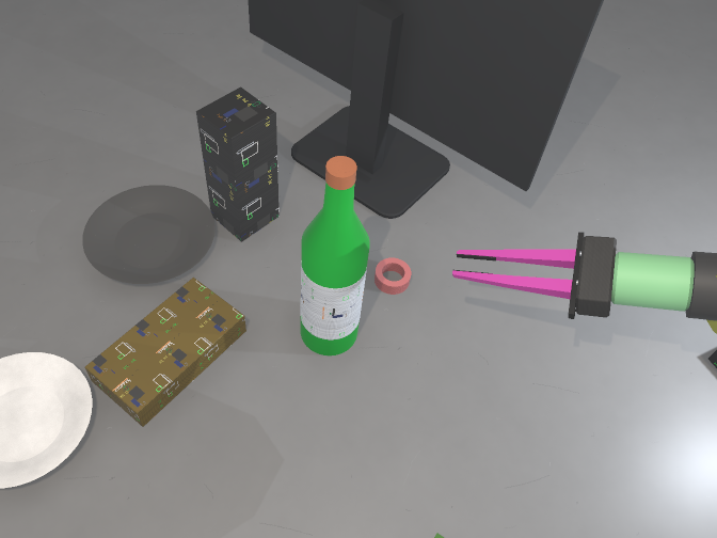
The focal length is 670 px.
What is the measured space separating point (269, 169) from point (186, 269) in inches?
6.96

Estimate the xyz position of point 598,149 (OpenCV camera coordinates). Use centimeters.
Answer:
(40.5, -20.1, 115.0)

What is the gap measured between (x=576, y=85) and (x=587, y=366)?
599 millimetres

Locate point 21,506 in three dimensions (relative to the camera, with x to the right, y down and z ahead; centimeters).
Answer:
(-36.8, 25.9, 72.8)

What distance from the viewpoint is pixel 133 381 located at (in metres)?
0.786

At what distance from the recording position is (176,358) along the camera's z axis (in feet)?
2.652

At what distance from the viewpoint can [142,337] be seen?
0.822 meters

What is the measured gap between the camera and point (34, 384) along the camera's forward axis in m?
0.809

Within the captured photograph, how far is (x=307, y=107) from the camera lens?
3.814 feet

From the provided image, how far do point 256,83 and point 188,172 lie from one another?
24.3 cm

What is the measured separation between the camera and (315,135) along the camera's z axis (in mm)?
1107

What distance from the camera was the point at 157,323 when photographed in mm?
835

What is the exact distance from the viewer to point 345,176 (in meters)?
0.646

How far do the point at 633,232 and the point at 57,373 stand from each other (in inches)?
33.06

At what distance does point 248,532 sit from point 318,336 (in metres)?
0.239

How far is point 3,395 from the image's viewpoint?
2.621 ft

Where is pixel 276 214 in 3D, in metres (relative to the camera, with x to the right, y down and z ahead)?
(-0.121, -0.082, 0.997)
